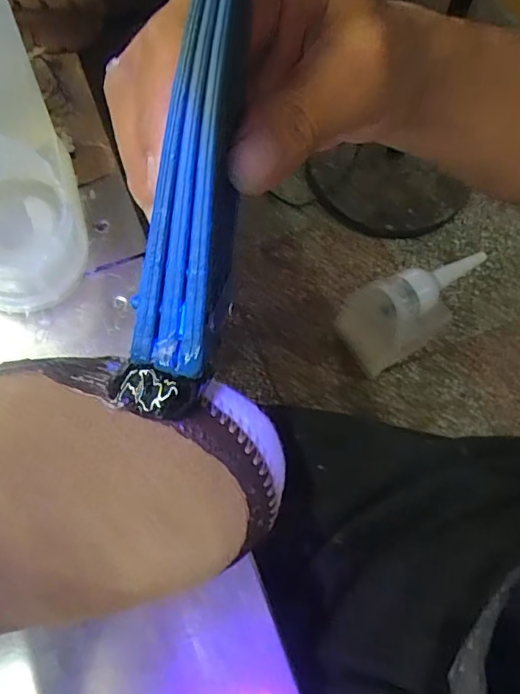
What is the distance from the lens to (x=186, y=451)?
159mm

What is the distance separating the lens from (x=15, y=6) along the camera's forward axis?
0.439m

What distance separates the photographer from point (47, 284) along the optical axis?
36.7 centimetres

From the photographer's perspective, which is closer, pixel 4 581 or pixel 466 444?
pixel 4 581

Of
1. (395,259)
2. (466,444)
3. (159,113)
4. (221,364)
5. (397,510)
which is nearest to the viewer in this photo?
(159,113)

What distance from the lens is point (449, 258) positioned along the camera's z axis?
4.031 ft

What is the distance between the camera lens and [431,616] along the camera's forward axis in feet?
1.130

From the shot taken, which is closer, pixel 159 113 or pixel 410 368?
pixel 159 113

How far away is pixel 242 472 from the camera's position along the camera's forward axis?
6.43 inches

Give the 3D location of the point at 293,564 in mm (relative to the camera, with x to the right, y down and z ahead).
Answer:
(27, 182, 455)

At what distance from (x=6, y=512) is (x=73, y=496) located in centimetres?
2.1

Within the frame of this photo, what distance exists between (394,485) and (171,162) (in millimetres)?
383

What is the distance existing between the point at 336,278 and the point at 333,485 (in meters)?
0.773

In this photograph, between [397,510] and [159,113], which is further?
[397,510]

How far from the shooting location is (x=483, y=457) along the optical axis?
467 millimetres

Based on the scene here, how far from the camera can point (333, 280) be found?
3.963ft

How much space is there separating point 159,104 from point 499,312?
1.188m

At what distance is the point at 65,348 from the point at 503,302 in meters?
1.071

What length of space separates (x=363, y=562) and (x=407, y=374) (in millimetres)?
778

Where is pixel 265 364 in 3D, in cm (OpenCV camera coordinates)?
(0.9, 3.6, 112.4)

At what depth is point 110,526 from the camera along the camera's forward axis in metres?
0.163

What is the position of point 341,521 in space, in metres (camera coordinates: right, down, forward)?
(0.067, 0.144, 0.455)

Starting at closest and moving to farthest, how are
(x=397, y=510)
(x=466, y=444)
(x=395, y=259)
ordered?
(x=397, y=510) → (x=466, y=444) → (x=395, y=259)
